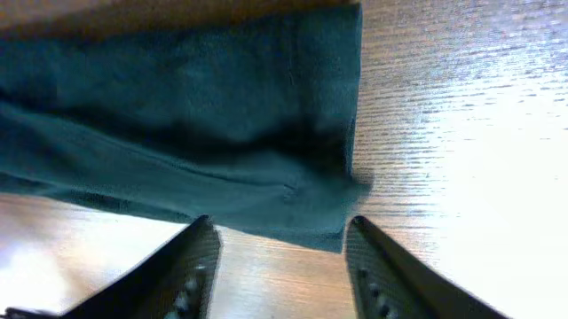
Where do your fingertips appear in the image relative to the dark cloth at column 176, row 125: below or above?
below
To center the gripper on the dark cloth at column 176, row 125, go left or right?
left
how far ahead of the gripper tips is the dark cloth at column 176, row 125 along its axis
69 millimetres
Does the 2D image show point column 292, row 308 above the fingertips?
no
